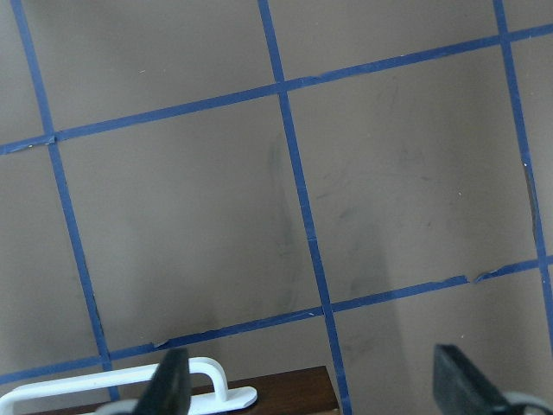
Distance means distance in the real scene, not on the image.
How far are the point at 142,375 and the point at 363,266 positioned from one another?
24.5 centimetres

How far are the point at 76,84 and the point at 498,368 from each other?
0.545 metres

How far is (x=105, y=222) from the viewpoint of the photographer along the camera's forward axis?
420 mm

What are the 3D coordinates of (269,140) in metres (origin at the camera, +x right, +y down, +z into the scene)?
(-0.009, -0.071, 0.417)

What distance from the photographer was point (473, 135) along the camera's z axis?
0.422 meters

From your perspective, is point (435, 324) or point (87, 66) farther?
point (435, 324)

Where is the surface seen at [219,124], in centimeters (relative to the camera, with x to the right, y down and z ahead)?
(-6.0, -8.7, 41.5)

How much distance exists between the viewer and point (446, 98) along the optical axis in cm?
41.8

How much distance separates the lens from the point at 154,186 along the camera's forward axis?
0.418 meters

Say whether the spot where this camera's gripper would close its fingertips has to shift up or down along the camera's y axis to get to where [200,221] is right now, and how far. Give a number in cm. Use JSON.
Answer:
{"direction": "up", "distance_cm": 4.4}

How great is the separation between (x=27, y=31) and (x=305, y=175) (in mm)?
318

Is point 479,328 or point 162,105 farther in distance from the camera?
point 479,328

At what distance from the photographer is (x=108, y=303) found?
0.427 meters

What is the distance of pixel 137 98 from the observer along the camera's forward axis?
411 mm

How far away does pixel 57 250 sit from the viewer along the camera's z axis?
1.380 ft

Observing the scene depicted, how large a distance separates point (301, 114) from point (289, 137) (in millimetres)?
26

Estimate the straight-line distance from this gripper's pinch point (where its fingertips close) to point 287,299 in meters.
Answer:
0.273

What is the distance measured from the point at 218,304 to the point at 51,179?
21.7cm

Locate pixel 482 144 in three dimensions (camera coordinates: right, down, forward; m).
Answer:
(0.217, -0.068, 0.423)

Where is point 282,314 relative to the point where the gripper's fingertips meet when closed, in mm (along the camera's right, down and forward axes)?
(-7, 55, 272)

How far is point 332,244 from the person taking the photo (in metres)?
0.428

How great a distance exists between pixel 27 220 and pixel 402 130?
403 millimetres

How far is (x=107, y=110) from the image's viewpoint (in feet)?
1.349

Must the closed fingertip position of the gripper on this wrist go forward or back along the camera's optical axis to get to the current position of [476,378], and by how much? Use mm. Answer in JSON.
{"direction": "back", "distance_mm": 42}
